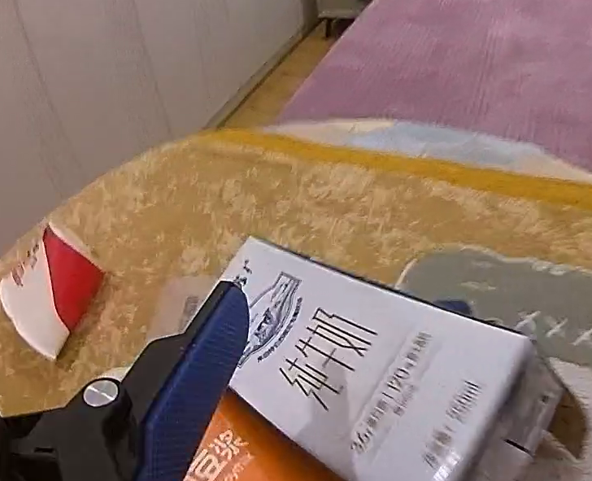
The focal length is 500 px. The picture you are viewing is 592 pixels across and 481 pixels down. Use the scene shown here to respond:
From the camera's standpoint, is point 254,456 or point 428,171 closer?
point 254,456

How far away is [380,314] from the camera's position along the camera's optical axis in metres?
0.143

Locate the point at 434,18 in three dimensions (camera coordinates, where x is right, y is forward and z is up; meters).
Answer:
(0.280, 0.955, 0.468)

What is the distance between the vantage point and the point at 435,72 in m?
0.796

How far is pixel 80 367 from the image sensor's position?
0.960 ft

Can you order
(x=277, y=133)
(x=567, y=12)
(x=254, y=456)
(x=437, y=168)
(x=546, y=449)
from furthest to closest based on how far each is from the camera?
(x=567, y=12)
(x=277, y=133)
(x=437, y=168)
(x=546, y=449)
(x=254, y=456)

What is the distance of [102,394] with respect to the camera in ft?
0.279

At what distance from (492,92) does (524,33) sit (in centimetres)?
25.3

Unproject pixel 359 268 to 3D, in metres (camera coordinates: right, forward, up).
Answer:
(0.037, 0.298, -0.016)

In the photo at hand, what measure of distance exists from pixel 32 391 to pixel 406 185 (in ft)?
0.952

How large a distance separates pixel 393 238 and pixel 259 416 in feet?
0.572

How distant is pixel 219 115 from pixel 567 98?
128.6cm

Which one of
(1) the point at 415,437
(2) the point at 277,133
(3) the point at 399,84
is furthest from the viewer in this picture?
(3) the point at 399,84

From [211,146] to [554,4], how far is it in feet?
3.163

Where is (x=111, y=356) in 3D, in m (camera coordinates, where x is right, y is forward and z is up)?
(-0.118, 0.295, -0.074)

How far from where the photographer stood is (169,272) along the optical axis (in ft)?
1.082

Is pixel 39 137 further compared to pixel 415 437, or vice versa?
pixel 39 137

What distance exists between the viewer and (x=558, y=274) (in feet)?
0.848

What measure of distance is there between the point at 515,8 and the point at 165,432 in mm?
1139

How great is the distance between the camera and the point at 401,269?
0.290m

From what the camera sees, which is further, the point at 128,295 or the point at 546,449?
the point at 128,295

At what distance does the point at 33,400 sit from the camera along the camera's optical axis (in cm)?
28.0

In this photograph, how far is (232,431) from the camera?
0.156 metres
